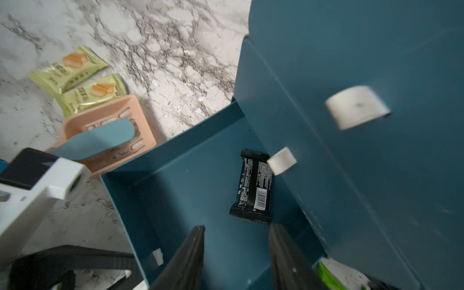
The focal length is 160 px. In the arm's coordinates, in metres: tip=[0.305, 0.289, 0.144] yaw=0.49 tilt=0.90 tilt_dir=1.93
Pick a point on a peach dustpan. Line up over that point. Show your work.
Peach dustpan: at (99, 114)
Going straight down, the gripper lands at: (217, 229)
Gap right in the picture ≈ -0.176 m
Gap up in the picture ≈ 0.135 m
Picture right, in the arm's axes = (cos(yaw), sin(yaw)) = (cos(0.49), sin(0.49)) = (0.882, 0.471)
Picture up, in the arm's axes = (-sin(yaw), cos(yaw)) = (-0.471, 0.882)
Move = gap right × picture right + gap up × picture up = -0.176 × (0.882, 0.471) + 0.135 × (-0.471, 0.882) = (-0.219, 0.036) m
Goal = tip + move = (0.305, 0.289) + (-0.219, 0.036) = (0.086, 0.325) m
Length of the move = √((-0.219)² + 0.036²) = 0.222 m
Lined up before moving (within 0.02 m)? 0.222 ≥ 0.02, so no
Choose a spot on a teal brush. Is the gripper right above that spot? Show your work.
Teal brush: at (99, 138)
Going straight down, the gripper lands at: (217, 229)
Gap right in the picture ≈ -0.160 m
Gap up in the picture ≈ 0.098 m
Picture right, in the arm's axes = (cos(yaw), sin(yaw)) = (cos(0.49), sin(0.49)) = (0.882, 0.471)
Picture up, in the arm's axes = (-sin(yaw), cos(yaw)) = (-0.471, 0.882)
Move = gap right × picture right + gap up × picture up = -0.160 × (0.882, 0.471) + 0.098 × (-0.471, 0.882) = (-0.187, 0.011) m
Goal = tip + move = (0.305, 0.289) + (-0.187, 0.011) = (0.118, 0.300) m
Length of the move = √((-0.187)² + 0.011²) = 0.187 m
Lined up (within 0.02 m)? 0.187 ≥ 0.02, so no
